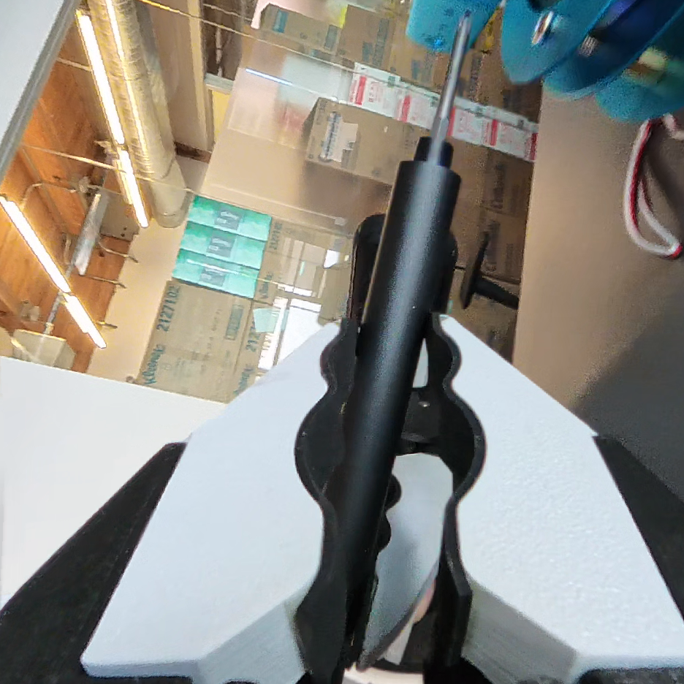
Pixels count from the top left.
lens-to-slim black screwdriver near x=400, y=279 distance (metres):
0.136
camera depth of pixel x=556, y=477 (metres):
0.083
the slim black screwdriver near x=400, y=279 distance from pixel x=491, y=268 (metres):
2.746
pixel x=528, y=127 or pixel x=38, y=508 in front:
pixel x=38, y=508
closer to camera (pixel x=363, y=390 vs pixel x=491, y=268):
pixel x=363, y=390
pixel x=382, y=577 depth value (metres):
0.157
